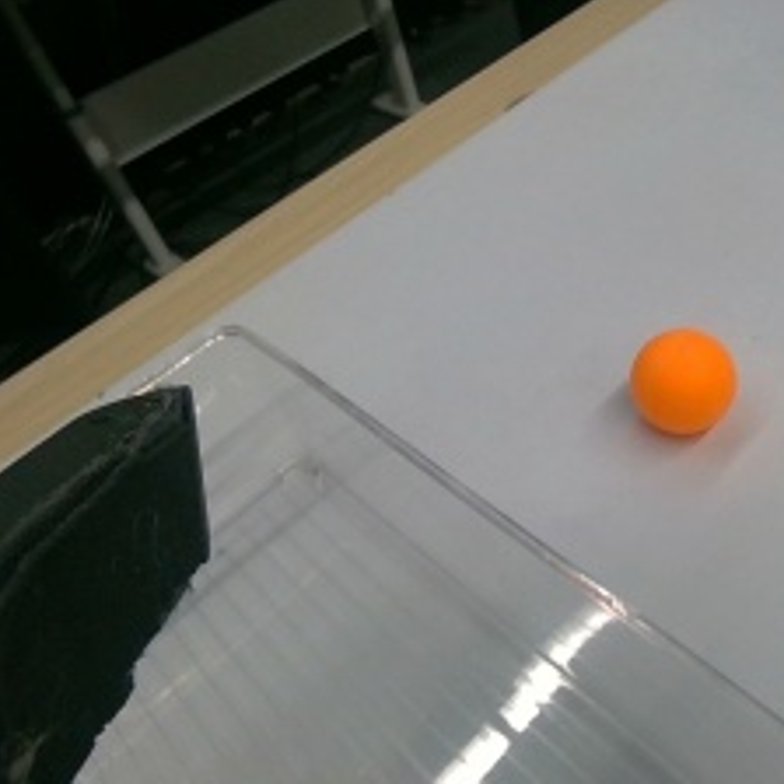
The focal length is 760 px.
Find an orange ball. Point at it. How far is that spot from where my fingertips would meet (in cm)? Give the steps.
Where the fingertips would meet: pixel (572, 414), depth ≈ 11.4 cm
Orange ball: pixel (684, 376), depth ≈ 28.3 cm
Ahead = object depth − fingertip depth = 28.3 − 11.4 = 16.9 cm
Right of the fingertips ≈ 5.6 cm
Down from the fingertips ≈ -0.3 cm
Straight-line distance = √(ahead² + right² + down²) = √(16.9² + 5.6² + (-0.3)²) = 17.8 cm
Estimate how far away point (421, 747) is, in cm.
24.1
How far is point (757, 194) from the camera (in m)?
0.41
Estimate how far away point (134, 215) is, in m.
1.67
